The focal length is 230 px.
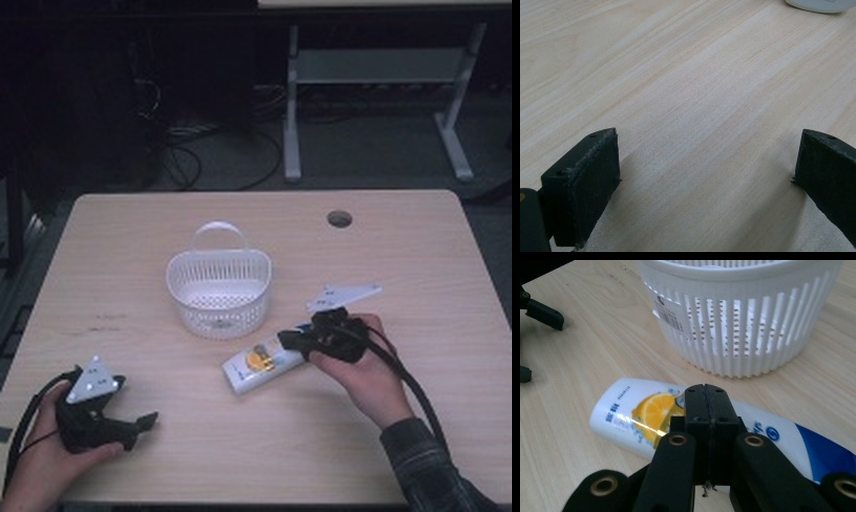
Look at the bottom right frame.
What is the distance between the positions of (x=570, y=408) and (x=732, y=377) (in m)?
0.153

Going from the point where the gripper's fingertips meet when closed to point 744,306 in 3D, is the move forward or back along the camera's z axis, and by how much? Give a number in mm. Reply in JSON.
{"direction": "forward", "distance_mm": 23}

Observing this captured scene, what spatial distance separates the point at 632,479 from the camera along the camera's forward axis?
0.063 meters

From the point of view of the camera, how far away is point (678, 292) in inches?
5.66

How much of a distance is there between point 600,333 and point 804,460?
245 mm

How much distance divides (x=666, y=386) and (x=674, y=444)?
10.7 cm

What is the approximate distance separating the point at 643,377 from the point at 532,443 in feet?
0.372

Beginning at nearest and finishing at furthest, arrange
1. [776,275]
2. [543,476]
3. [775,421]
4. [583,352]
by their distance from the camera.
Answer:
[776,275] < [775,421] < [543,476] < [583,352]

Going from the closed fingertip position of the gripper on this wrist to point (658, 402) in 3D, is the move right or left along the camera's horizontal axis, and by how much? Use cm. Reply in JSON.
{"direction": "left", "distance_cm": 2.6}

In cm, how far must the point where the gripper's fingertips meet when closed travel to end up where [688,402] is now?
2.3

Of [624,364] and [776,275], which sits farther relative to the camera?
[624,364]

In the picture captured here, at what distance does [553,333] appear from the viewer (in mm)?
286

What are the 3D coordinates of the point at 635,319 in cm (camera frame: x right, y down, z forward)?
(-6.4, -8.1, 27.3)

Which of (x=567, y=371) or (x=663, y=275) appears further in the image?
(x=567, y=371)

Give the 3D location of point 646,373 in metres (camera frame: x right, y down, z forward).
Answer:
(-0.040, -0.012, 0.220)

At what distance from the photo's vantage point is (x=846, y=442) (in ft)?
0.518

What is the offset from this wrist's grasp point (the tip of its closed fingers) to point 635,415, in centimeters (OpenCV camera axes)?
(-4.1, 1.2, 4.2)

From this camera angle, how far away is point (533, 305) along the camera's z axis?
254 mm

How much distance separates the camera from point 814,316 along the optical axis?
165 mm

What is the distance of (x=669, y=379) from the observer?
212mm

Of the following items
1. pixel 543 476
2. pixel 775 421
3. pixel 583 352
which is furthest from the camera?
pixel 583 352

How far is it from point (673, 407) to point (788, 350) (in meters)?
0.102

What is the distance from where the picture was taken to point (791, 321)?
0.503 ft

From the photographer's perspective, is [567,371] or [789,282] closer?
[789,282]

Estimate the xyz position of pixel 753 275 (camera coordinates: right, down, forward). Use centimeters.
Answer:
(3.4, -5.8, 11.9)

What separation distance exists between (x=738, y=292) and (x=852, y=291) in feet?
0.625

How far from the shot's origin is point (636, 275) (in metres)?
0.335
